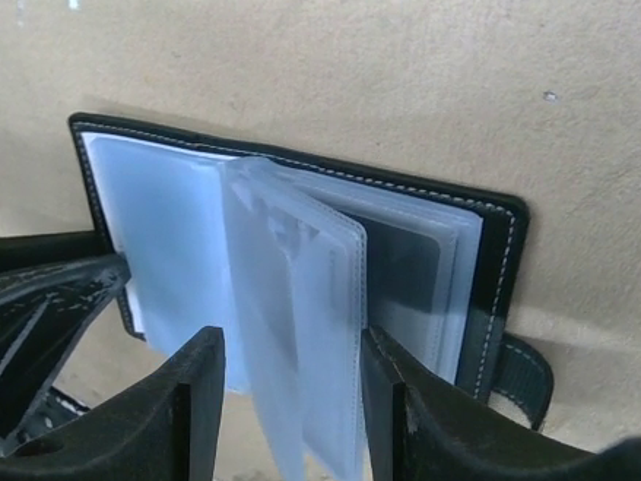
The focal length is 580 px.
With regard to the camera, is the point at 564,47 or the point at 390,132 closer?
the point at 564,47

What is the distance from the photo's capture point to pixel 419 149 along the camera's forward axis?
150 mm

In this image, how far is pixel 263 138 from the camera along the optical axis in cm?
17.4

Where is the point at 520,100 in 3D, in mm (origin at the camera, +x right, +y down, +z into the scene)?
(45, -31, 132)

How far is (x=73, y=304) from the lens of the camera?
0.210 metres

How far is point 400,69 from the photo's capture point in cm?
14.3

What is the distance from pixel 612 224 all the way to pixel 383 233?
0.179 ft

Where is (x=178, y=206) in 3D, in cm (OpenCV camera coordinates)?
(-4.8, -1.1, 19.2)

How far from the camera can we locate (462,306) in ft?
0.506

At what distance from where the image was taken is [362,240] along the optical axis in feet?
0.457

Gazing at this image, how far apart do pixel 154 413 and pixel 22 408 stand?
0.498 ft

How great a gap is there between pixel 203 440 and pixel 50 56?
16.4 centimetres

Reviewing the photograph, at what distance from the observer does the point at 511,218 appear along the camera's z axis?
14.1 cm

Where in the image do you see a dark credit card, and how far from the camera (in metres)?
[411, 282], 0.157 metres

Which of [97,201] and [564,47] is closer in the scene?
[564,47]

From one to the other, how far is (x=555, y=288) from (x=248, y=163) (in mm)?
92

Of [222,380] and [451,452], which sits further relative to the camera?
[222,380]

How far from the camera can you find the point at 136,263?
22.0 centimetres
